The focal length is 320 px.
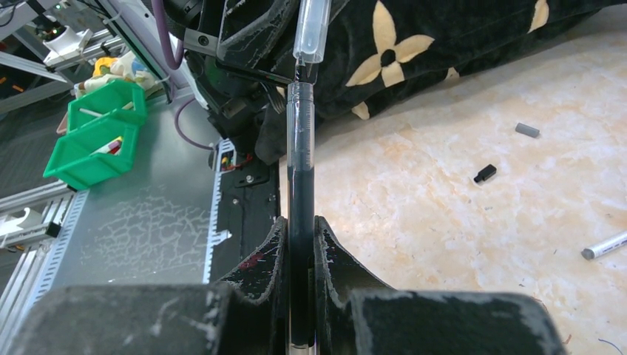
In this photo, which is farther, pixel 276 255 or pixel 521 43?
pixel 521 43

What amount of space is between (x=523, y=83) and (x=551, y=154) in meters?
0.156

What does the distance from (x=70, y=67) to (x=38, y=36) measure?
0.432ft

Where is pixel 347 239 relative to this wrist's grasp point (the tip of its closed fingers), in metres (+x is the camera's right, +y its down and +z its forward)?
(0.056, 0.071, 0.337)

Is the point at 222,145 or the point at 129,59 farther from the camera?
the point at 129,59

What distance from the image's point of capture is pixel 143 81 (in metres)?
0.846

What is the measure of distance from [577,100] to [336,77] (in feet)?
1.251

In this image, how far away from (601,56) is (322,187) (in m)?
0.515

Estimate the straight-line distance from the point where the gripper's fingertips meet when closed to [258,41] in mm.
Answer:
91

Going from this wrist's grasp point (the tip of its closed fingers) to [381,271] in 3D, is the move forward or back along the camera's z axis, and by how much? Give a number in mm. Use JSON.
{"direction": "forward", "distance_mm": 296}

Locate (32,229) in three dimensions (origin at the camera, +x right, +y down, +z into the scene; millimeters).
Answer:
(-607, 108, 683)

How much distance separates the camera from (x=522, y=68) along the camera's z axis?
1.850 feet

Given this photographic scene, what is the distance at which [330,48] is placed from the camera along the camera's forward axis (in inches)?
20.12

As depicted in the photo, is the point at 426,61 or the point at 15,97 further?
the point at 15,97

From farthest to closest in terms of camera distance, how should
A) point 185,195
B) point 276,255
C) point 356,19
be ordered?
point 185,195 > point 356,19 > point 276,255

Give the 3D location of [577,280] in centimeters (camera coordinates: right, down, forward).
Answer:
(30.8, 11.8, 37.0)

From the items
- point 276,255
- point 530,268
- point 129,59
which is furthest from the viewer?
point 129,59

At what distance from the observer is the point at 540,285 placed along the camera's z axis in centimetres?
37.8

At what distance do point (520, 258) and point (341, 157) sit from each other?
0.308 meters

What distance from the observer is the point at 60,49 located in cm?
118.4

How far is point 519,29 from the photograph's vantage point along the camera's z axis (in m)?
0.491

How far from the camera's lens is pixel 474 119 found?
21.11 inches

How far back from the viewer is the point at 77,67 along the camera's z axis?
1253mm

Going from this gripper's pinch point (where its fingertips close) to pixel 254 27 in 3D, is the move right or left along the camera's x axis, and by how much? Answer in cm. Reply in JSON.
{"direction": "left", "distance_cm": 2.3}

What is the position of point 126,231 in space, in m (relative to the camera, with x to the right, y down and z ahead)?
(-0.371, 0.103, 0.629)

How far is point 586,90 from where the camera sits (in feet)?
1.643

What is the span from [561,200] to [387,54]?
0.322 m
